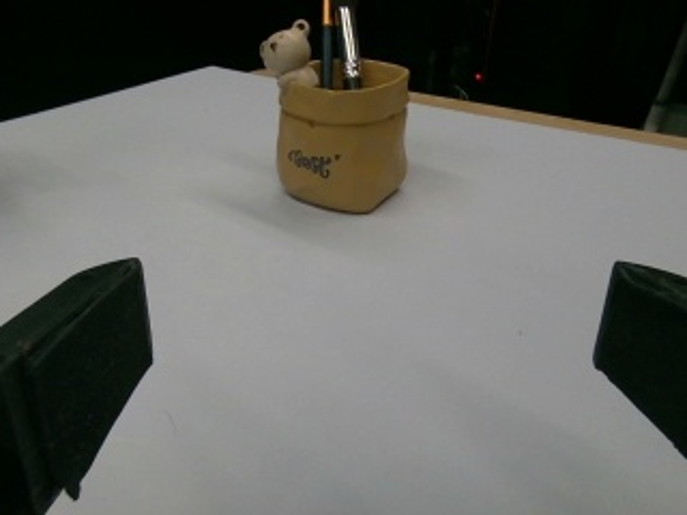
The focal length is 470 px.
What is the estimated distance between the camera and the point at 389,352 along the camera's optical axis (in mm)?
196

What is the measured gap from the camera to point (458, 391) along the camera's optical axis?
0.585ft

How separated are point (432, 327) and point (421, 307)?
0.53 inches

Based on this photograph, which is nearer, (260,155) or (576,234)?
(576,234)

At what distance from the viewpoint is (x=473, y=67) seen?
1.941 m

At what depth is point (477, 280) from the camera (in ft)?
0.769

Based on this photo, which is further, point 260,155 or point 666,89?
point 666,89

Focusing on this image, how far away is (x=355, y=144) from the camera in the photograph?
266 mm

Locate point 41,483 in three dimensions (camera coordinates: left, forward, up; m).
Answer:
(0.039, 0.059, -0.030)

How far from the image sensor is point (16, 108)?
1.047 meters

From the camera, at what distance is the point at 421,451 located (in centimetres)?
15.8

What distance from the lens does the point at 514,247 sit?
257mm

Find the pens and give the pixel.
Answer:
[351,50]

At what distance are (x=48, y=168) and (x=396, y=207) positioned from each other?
28.6 centimetres

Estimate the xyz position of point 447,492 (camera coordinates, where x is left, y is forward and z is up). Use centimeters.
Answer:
(-3.2, 14.6, -7.3)

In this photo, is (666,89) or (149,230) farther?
(666,89)

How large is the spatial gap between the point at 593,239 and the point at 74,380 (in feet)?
0.872

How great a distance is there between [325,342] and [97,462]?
0.095 m
